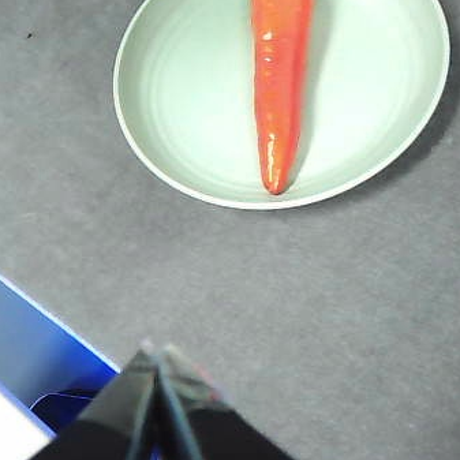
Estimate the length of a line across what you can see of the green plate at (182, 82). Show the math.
Real size ≈ 19.6 cm
Edge pixels: (115, 104), (449, 46)
Size in the image = √((449 - 115)² + (104 - 46)²) = 339 px
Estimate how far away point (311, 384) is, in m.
0.325
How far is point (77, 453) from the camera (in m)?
0.086
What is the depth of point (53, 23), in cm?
46.0
